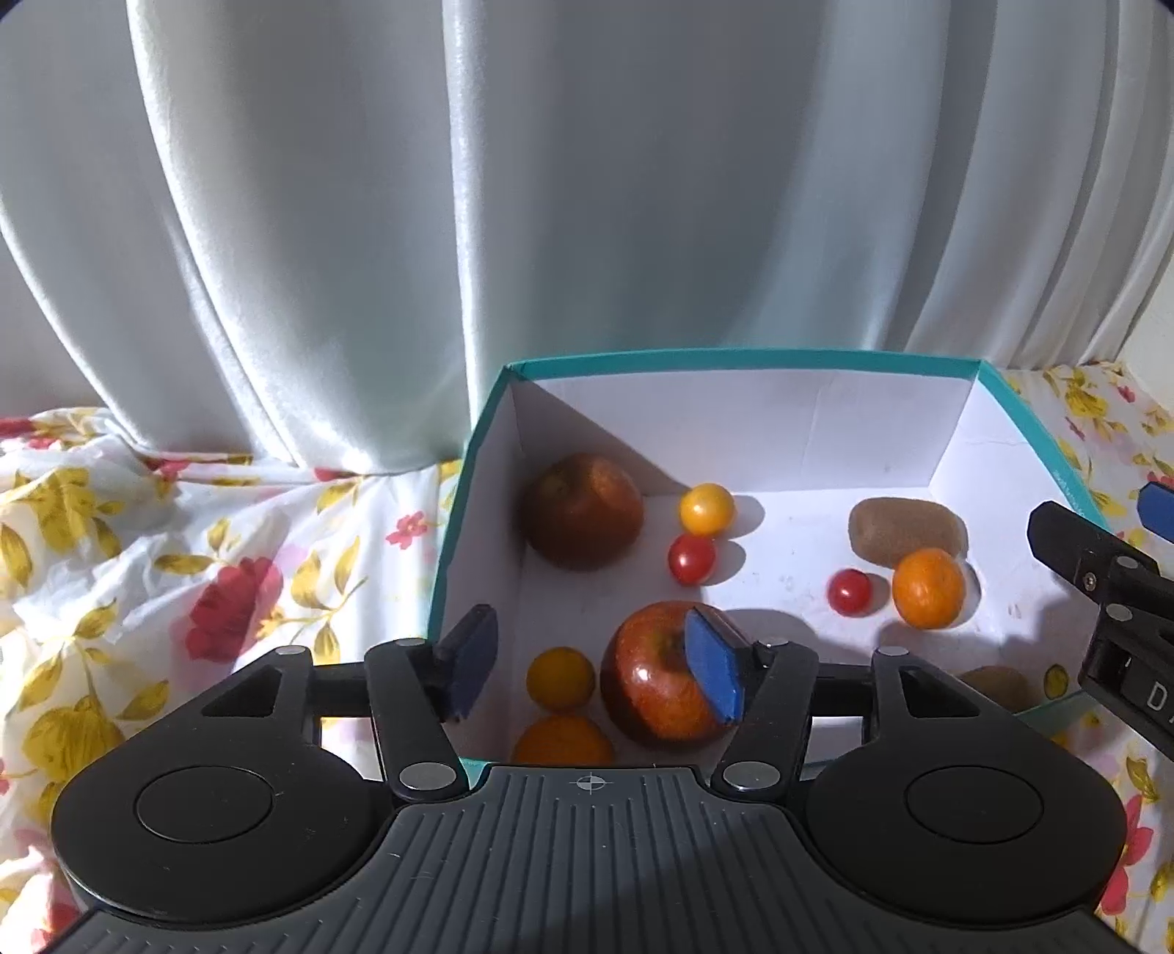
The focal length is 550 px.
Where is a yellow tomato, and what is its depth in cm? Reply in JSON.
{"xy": [706, 508], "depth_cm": 31.0}
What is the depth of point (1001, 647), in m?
0.242
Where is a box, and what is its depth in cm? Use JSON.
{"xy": [805, 435], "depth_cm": 31.2}
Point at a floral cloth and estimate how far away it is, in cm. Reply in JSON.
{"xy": [148, 574], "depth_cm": 27.7}
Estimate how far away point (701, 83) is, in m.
0.235
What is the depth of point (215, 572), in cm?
30.8
